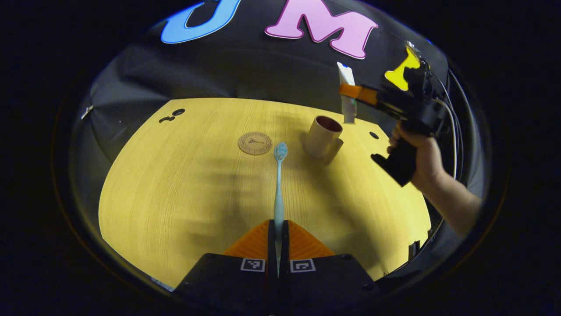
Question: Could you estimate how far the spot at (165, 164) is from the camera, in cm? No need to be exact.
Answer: 26

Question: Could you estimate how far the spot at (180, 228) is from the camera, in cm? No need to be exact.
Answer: 18

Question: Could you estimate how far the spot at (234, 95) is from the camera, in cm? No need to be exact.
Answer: 50

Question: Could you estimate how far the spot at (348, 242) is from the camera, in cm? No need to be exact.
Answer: 22

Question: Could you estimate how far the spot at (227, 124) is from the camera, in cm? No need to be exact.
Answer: 41

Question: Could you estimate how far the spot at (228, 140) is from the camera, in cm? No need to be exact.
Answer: 36

